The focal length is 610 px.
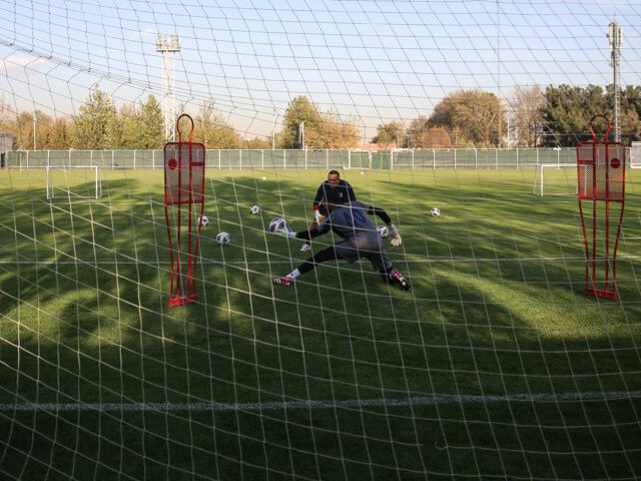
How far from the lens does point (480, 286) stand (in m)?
7.82

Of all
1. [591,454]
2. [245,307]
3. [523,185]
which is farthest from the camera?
[523,185]

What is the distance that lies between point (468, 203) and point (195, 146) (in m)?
12.9

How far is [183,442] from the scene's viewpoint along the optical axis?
3935 millimetres

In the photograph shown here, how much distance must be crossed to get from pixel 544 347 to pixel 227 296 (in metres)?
3.60

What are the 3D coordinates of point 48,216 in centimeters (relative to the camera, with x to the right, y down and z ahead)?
(-663, -57, 1509)

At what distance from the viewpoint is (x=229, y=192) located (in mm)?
22950

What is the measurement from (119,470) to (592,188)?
20.0 ft

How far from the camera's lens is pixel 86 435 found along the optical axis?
4047mm

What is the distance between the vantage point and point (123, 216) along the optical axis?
15.4 meters

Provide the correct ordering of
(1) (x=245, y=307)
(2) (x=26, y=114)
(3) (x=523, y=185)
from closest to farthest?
(2) (x=26, y=114) < (1) (x=245, y=307) < (3) (x=523, y=185)

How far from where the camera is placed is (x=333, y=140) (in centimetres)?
730

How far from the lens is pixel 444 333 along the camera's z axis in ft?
19.5

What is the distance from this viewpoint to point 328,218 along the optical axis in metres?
7.75

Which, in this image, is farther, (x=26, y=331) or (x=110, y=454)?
(x=26, y=331)

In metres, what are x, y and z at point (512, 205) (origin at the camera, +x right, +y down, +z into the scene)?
(5.58, -1.01, 17.68)

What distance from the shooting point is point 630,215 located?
15.2m

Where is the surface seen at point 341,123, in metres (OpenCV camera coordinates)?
(0.20, -1.11, 5.81)

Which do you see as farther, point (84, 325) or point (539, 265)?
point (539, 265)

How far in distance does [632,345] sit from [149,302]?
5.19m

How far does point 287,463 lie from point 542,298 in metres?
4.59

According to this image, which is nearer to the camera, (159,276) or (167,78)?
(167,78)

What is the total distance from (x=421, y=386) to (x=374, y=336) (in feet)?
4.09
